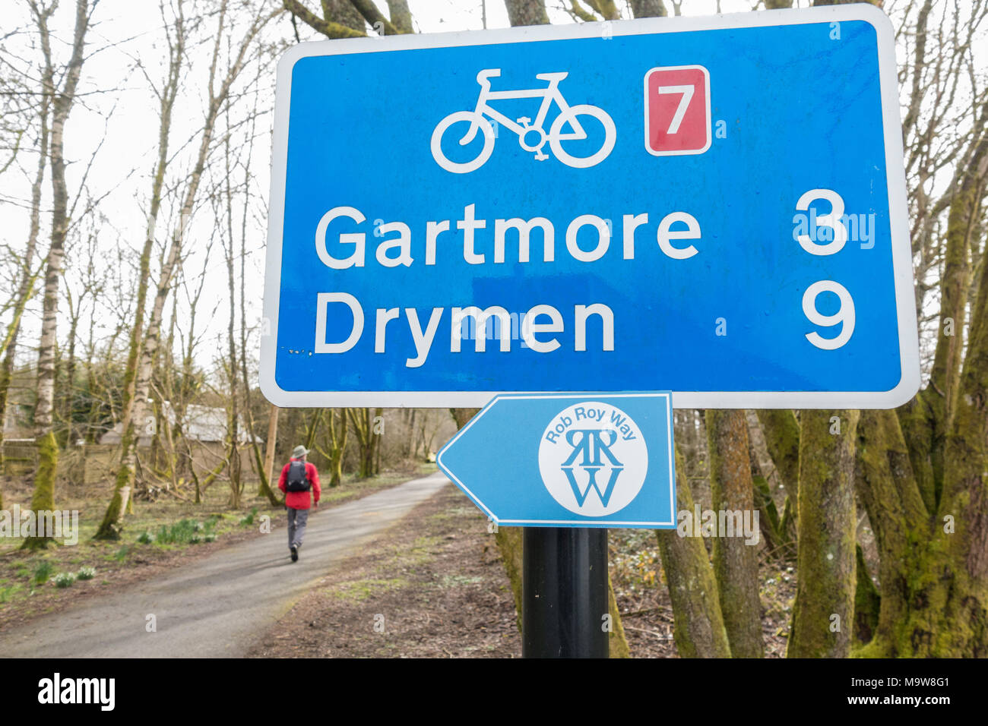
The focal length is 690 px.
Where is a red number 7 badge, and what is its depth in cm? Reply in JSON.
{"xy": [677, 111], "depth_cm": 64.3}
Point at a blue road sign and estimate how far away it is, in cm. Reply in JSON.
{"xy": [568, 459], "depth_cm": 57.9}
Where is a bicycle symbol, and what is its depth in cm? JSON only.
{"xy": [524, 125], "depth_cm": 65.6}
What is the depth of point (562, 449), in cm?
58.1
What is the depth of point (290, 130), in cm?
69.3
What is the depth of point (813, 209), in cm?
60.9
